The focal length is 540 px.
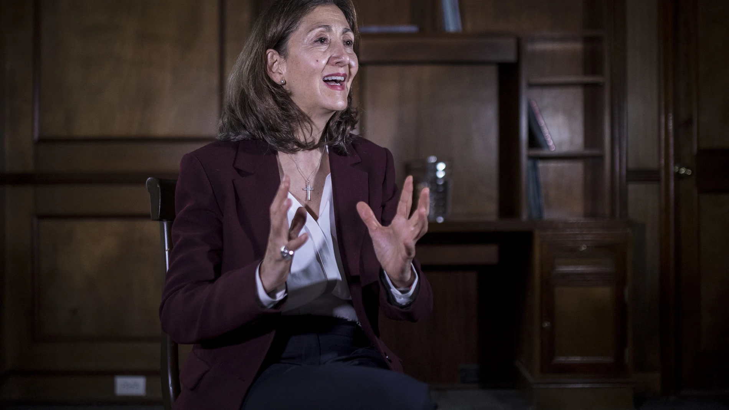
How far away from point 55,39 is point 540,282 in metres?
2.75

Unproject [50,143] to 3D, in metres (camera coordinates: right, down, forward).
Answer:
(-1.65, -0.32, 2.84)

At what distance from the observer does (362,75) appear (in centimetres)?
299

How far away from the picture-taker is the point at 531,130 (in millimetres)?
2795

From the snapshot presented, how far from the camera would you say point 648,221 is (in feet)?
9.56

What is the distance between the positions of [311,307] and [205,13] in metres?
2.20

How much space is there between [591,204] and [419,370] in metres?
1.33

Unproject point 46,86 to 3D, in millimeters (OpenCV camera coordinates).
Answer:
(-1663, -620, 2830)

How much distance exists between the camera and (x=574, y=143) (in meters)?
3.03

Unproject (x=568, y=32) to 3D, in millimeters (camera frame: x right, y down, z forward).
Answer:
(1028, -870, 2732)

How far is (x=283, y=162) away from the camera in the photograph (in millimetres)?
1308

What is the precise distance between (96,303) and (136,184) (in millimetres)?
650

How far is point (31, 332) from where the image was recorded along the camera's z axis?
2.80 m

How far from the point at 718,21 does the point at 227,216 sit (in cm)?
296

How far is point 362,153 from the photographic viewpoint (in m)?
1.36

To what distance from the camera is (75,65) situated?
9.27ft

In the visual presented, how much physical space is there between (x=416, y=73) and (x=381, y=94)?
0.74ft

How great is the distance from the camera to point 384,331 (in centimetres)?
299
